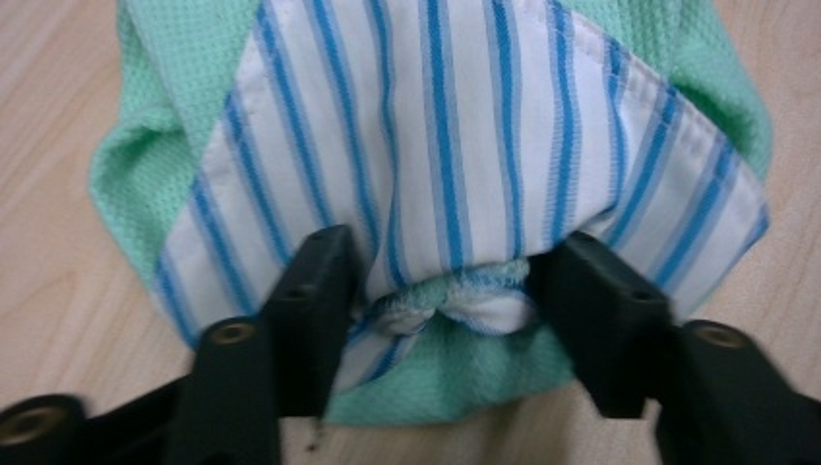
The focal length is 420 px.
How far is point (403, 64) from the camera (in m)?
0.088
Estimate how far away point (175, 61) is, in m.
0.100
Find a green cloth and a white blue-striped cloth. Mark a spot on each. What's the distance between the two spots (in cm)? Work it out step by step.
Green cloth: at (465, 371), depth: about 9.1 cm
White blue-striped cloth: at (452, 124), depth: about 8.6 cm
Gap in the image plane: about 5.2 cm
Depth gap = 9.1 - 8.6 = 0.5 cm
Straight-line distance = sqrt(gap in the image plane^2 + depth gap^2) = sqrt(5.2^2 + 0.5^2) = 5.2 cm
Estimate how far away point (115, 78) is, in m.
0.133
